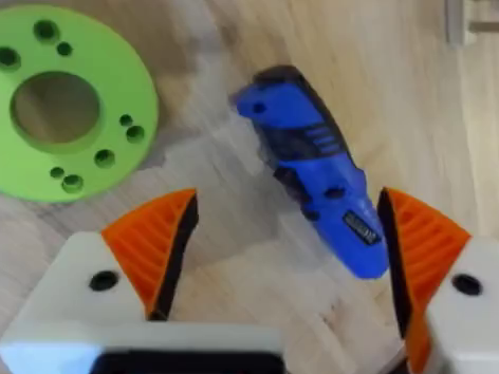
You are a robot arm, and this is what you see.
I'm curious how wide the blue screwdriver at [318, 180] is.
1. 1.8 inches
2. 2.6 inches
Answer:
1
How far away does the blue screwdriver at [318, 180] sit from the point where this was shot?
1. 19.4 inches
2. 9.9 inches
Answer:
2
